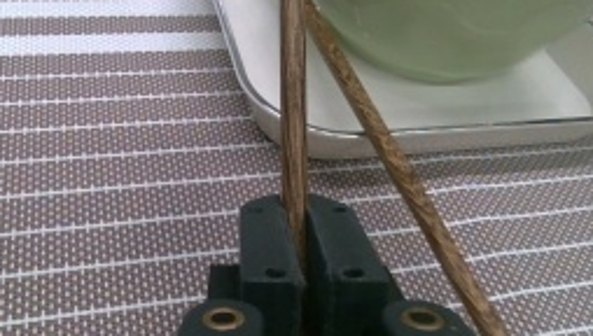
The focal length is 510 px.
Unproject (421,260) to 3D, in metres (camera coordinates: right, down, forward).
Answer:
(0.035, 0.027, 0.149)

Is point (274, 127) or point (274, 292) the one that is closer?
point (274, 292)

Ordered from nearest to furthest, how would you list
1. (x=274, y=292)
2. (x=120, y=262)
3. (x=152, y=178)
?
(x=274, y=292) → (x=120, y=262) → (x=152, y=178)

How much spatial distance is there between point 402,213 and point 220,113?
68 mm

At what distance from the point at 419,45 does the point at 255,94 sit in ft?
0.198

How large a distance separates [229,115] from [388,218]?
0.062m

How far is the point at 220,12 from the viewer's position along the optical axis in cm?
17.7

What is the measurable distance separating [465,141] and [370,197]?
0.124 feet

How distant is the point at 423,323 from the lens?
74 mm

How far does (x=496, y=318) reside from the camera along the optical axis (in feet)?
0.359

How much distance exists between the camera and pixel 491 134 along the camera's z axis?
17.1 cm

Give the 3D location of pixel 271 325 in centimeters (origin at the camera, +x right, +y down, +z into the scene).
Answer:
(-0.4, 2.4, 7.6)

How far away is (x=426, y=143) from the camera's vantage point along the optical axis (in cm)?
16.7

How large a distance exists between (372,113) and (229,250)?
56 mm

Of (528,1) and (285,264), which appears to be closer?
(285,264)

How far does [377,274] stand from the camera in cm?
7.8

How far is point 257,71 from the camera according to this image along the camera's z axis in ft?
0.610

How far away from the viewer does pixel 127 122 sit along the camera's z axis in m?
0.160

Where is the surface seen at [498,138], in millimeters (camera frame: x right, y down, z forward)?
(66, -9, 176)

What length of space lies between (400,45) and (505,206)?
2.49 inches

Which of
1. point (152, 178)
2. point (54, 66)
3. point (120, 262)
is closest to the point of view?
point (120, 262)

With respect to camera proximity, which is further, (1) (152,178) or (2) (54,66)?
(2) (54,66)

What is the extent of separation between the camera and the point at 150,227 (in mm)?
136
